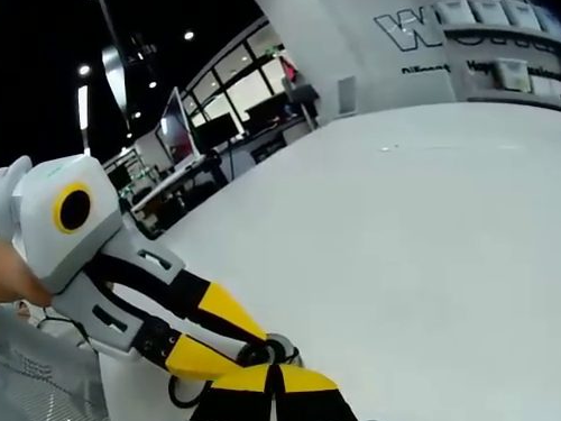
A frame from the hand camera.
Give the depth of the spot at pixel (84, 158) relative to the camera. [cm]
9.7 cm
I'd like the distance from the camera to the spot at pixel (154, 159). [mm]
4529 mm
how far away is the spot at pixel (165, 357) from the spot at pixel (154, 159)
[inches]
208.3 in
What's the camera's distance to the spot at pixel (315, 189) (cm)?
38.2 cm
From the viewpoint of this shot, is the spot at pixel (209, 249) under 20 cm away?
nope
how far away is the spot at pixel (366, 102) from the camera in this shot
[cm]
191.7 cm
